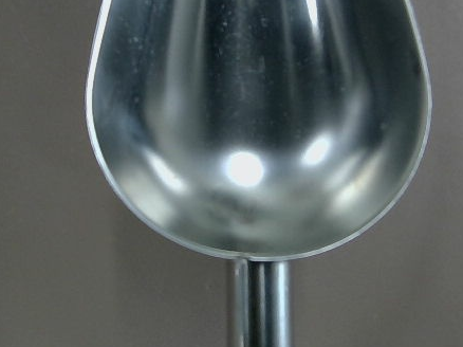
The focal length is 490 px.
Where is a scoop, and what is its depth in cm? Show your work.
Location: (258, 92)
Endpoints: (88, 124), (428, 124)
Span in pixels = 428 - 88 = 340 px
True span ≈ 11.4 cm
Distance = focal length * true span / span in pixels = 490 * 11.4 / 340 = 16.4 cm
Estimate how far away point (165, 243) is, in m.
0.259
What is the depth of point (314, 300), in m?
0.265
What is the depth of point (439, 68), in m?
0.258
